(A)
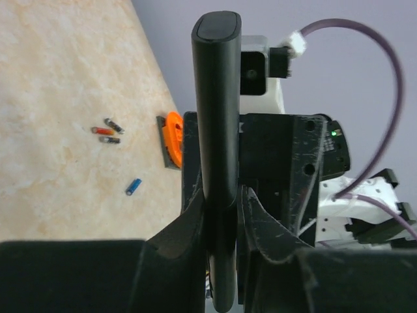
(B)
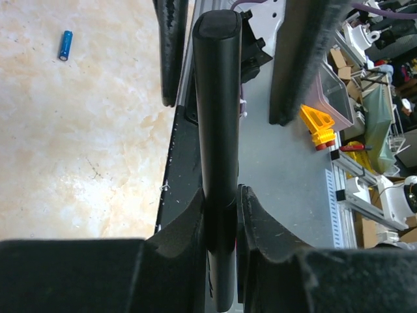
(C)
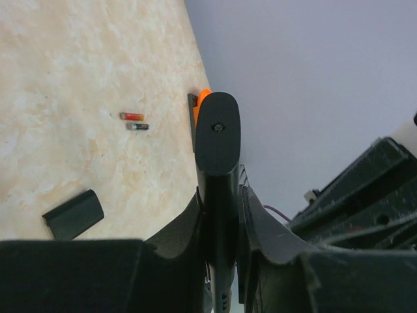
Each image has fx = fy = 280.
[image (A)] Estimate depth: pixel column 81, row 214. Roughly 0.405 m from the viewpoint.
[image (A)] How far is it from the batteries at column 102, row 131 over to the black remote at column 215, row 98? About 0.440 m, straight-line.
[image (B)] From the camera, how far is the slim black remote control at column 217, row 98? Its depth is about 0.087 m.
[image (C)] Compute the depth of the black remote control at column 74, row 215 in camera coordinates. 0.315 m.
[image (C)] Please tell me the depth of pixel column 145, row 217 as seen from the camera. I'd estimate 0.430 m.
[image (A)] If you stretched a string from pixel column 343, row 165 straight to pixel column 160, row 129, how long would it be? Close to 0.487 m.
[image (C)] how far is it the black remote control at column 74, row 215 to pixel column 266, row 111 Roughly 0.574 m.
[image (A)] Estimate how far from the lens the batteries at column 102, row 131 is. About 0.486 m from the camera.
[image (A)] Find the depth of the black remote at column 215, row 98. Approximately 0.085 m.
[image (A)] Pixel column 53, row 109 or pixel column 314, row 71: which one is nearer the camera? Looks like pixel column 53, row 109.
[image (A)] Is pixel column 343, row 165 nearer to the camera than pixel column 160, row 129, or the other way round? Closer: pixel column 343, row 165
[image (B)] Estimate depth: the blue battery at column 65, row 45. 0.372 m or so.
